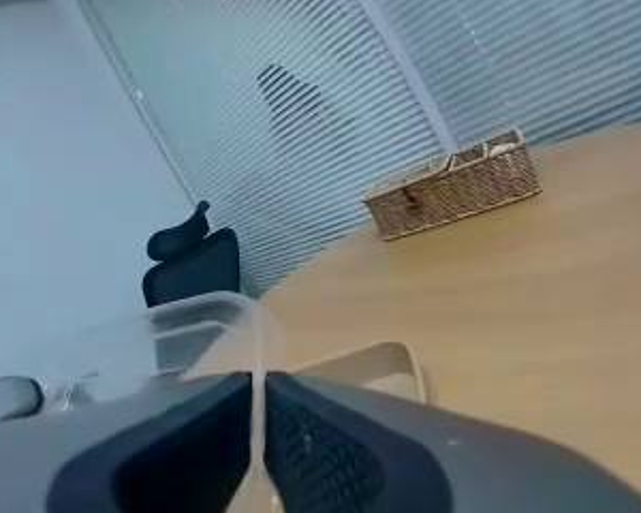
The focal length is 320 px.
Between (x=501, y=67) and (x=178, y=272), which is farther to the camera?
(x=178, y=272)

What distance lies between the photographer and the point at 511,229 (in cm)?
47.1

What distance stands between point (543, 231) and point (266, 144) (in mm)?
916

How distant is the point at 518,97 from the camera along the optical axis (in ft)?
2.209

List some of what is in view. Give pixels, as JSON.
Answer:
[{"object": "clear wall", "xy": [139, 330]}]

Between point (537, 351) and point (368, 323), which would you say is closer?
point (537, 351)

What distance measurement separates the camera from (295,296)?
68.1 cm

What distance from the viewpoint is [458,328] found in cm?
36.5

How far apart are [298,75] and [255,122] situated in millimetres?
251

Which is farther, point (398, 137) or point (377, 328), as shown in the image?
point (398, 137)

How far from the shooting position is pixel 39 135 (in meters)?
1.108

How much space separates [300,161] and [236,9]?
22.10 inches

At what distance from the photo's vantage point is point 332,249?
32.73 inches

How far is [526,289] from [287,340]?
1.152 feet

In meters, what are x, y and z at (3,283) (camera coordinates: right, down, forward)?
(-1.301, 0.160, 0.960)

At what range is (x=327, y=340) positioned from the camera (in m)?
0.476

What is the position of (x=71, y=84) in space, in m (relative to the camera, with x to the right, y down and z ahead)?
(-1.293, -0.897, 1.228)

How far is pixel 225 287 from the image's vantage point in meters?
1.078
